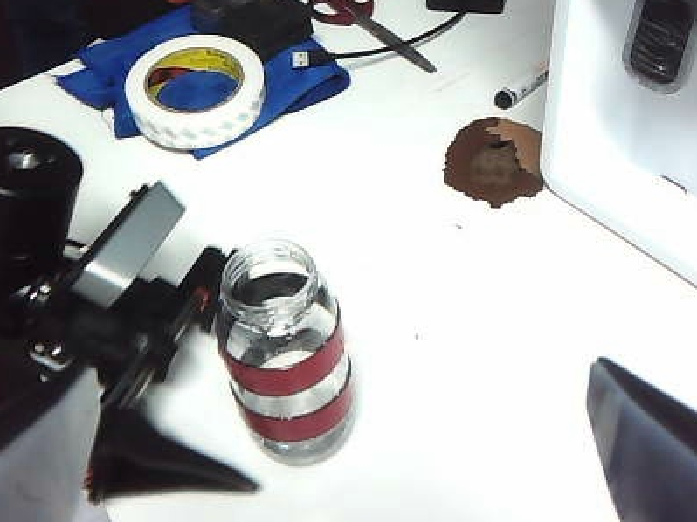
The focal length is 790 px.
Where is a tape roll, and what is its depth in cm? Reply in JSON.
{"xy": [170, 128], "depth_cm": 64.8}
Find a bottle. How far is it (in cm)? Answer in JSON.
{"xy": [278, 330], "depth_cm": 37.5}
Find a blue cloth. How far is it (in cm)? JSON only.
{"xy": [294, 89], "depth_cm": 69.0}
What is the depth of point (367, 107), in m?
0.69
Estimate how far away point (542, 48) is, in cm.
72.8
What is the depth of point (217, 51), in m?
0.68
